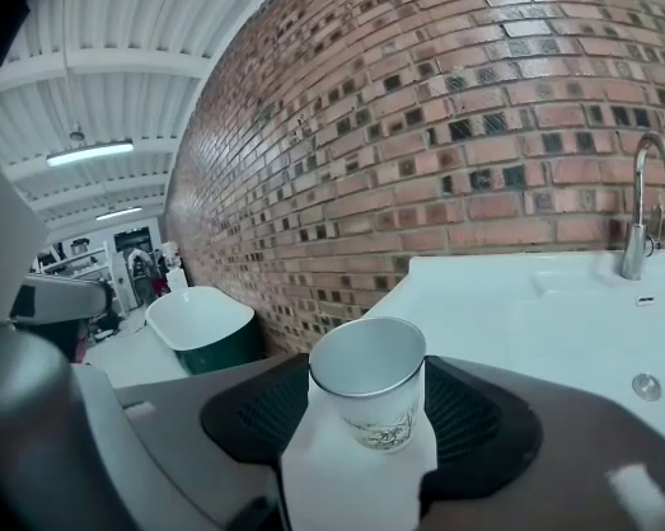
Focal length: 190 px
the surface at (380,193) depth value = 19.0 in
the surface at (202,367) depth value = 40.1 in
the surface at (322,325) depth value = 32.4 in
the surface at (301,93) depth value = 22.1 in
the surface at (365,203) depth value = 20.5 in
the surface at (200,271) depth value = 90.6 in
